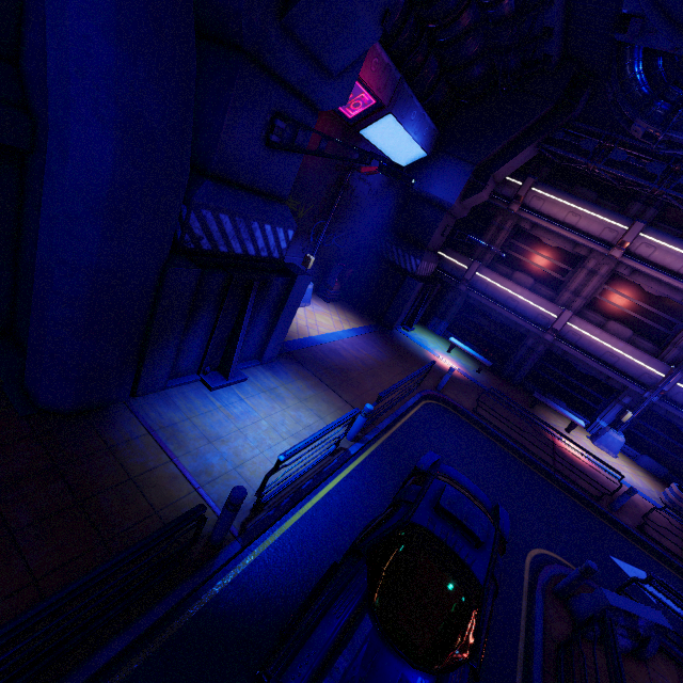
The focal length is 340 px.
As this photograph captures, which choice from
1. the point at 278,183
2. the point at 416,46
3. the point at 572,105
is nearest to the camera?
the point at 278,183

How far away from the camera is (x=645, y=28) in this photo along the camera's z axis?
27.8 feet

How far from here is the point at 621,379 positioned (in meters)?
16.3

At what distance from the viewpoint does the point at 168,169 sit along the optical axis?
465 cm

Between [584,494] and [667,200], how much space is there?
1185cm

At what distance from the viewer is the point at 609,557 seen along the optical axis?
9.46 m

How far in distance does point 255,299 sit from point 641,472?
19.5 meters

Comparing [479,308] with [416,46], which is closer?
[416,46]

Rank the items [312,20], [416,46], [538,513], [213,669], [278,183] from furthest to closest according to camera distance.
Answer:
1. [416,46]
2. [538,513]
3. [278,183]
4. [312,20]
5. [213,669]

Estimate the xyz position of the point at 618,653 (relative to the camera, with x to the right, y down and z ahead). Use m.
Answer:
(3.99, 4.50, 4.92)

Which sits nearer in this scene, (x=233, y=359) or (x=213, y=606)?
(x=213, y=606)

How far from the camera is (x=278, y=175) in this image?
23.9 feet

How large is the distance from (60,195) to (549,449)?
1608cm

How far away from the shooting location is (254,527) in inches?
215

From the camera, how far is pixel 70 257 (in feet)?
14.9

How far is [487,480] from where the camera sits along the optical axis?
32.8ft

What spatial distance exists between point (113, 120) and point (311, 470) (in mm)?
6385

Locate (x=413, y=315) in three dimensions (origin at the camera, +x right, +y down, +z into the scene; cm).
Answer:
(396, -144, 1877)

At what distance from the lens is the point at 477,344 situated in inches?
802

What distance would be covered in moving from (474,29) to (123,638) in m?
16.4

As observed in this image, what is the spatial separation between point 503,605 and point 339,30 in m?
10.8

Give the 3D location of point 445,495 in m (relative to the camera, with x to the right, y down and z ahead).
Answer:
(1.69, 2.50, 5.54)

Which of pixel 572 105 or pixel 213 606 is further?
pixel 572 105
